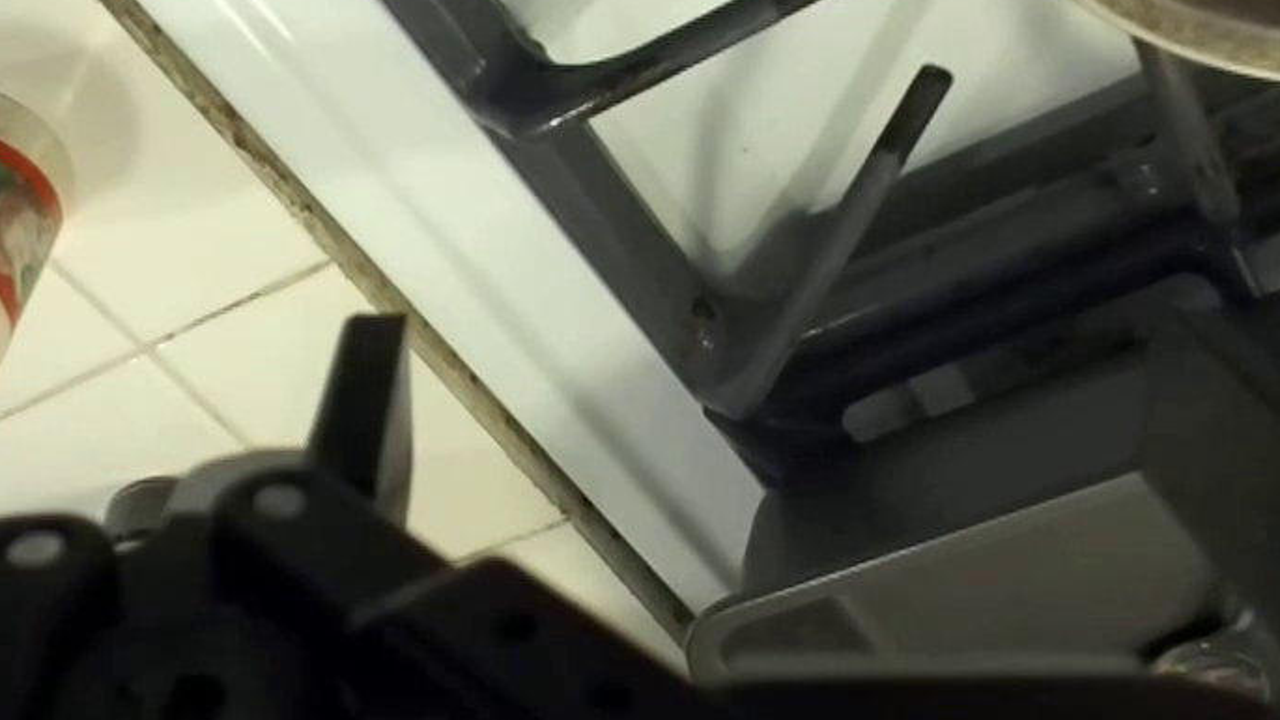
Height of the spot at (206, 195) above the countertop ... 0.0 centimetres
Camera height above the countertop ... 25.1 centimetres
